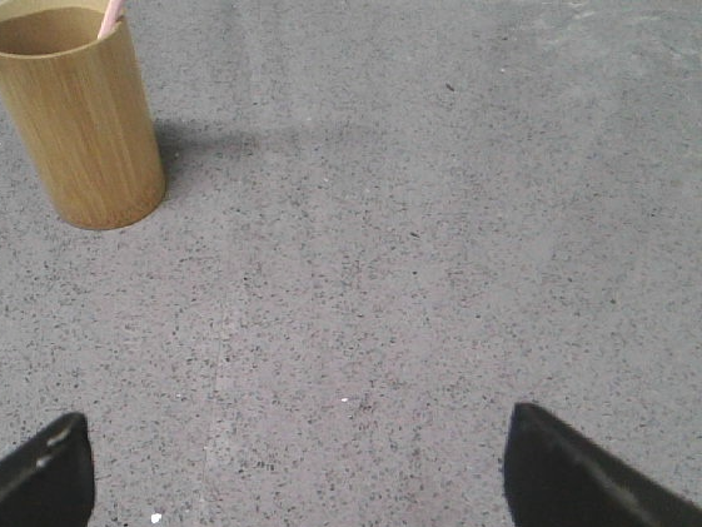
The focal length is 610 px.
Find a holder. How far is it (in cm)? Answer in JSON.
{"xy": [74, 115], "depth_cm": 34.4}
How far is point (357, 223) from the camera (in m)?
0.421
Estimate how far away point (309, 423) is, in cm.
32.7
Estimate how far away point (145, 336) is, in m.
0.364
